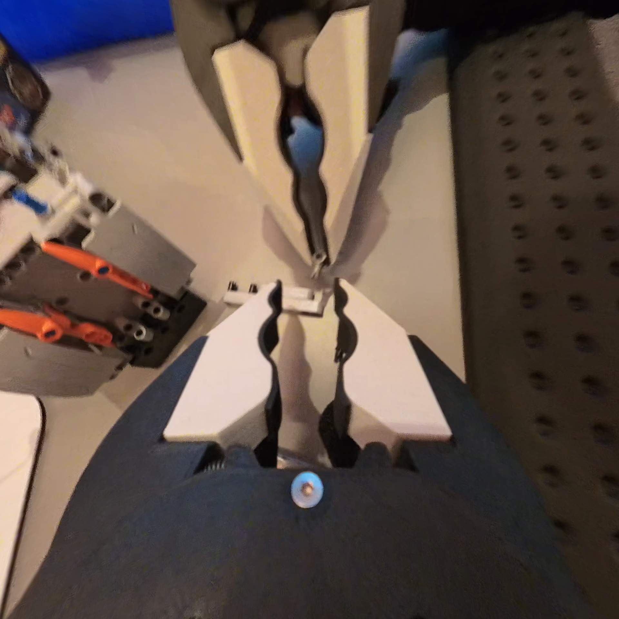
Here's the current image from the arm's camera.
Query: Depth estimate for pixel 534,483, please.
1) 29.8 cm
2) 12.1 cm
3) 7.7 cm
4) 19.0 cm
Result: 2)
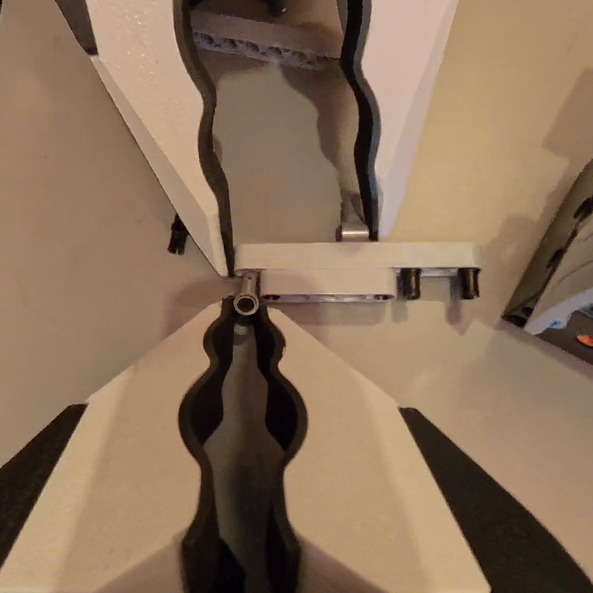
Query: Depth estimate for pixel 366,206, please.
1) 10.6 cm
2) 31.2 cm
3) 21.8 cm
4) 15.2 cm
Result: 4)
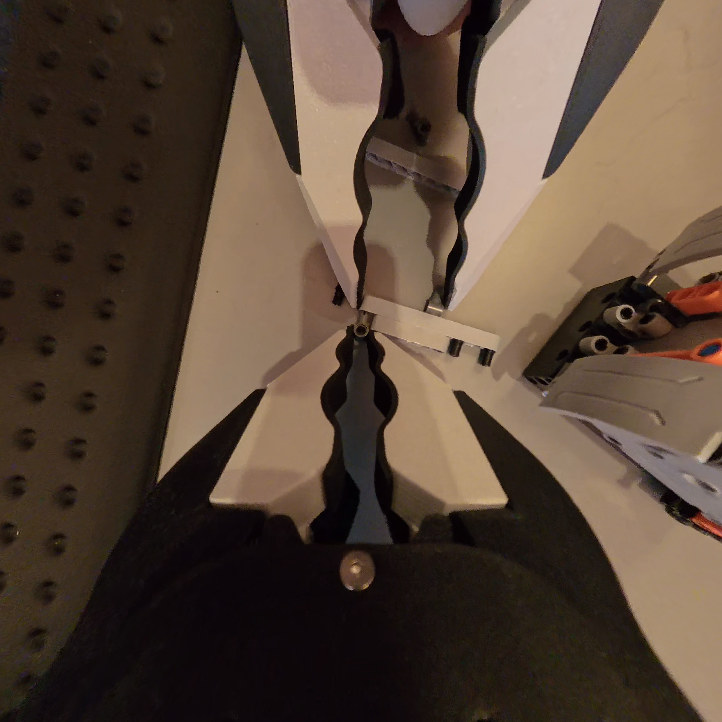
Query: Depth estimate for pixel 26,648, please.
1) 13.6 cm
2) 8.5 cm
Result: 1)
